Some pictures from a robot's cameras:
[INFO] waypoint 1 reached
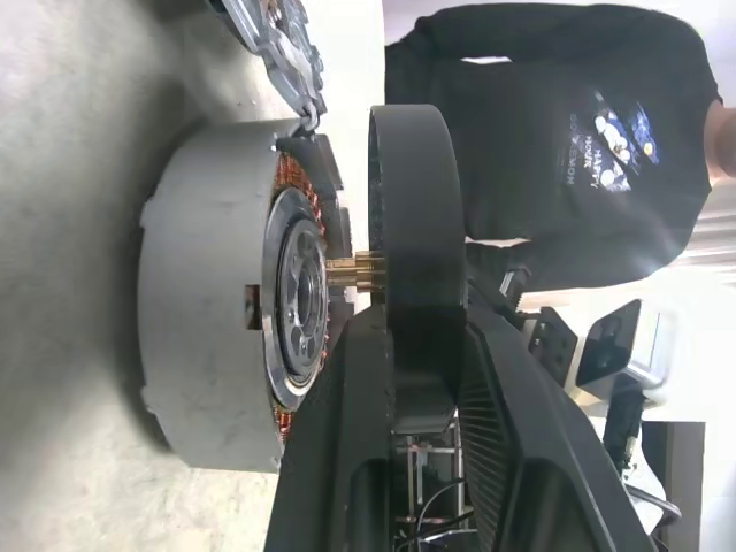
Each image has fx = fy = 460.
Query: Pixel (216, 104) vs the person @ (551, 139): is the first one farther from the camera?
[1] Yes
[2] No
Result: 2
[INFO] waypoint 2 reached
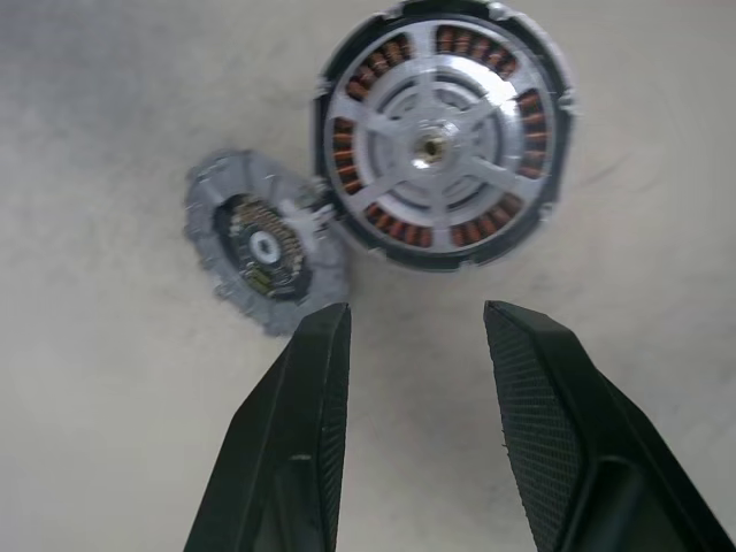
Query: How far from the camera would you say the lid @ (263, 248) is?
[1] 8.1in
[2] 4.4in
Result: 1
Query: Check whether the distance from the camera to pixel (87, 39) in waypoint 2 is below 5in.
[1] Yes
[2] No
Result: 2
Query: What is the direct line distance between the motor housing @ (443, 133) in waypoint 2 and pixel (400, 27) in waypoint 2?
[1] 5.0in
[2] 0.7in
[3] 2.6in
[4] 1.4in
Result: 4
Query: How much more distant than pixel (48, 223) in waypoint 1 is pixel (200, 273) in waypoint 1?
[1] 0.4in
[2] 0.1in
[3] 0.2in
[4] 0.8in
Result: 4
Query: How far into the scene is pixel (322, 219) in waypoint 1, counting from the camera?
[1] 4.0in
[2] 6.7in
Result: 2
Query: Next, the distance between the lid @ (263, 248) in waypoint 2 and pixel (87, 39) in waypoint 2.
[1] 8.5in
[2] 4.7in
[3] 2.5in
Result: 2
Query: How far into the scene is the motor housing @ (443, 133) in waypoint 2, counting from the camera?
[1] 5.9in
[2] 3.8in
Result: 1
